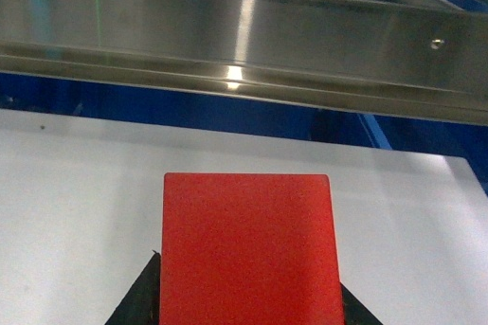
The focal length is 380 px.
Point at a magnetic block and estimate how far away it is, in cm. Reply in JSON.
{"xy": [248, 231], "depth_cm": 7.8}
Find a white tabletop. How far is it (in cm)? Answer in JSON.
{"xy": [13, 231], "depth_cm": 33.9}
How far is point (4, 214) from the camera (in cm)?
35.0
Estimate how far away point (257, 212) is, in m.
0.08
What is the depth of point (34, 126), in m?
0.43
